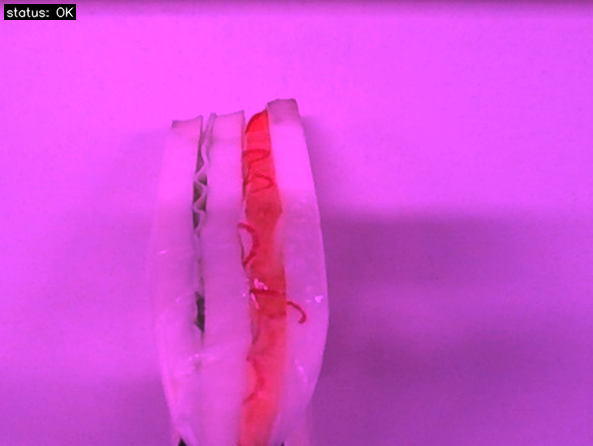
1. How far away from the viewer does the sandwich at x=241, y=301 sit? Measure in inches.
5.5 inches
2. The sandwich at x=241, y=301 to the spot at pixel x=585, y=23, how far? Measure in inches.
7.1 inches
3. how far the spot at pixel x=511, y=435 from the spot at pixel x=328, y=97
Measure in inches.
6.9 inches
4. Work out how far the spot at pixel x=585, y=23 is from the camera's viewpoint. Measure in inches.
8.8 inches
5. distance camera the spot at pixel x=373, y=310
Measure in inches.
9.4 inches
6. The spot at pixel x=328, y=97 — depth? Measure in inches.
8.8 inches
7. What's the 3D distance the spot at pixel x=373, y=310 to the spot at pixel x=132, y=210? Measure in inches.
4.4 inches
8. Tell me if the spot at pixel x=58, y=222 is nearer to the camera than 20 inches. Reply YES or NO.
YES
